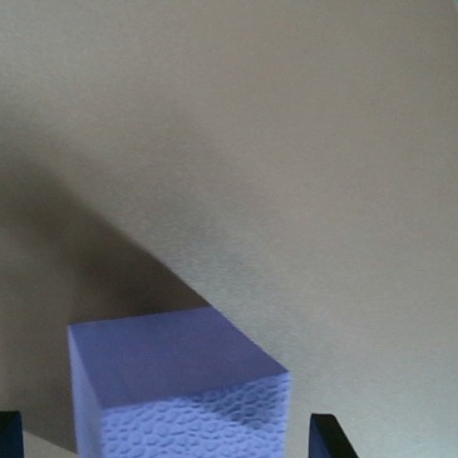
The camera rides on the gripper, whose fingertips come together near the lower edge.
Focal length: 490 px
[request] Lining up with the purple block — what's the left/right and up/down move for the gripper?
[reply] Adjust 0.6 cm right and 2.2 cm up.
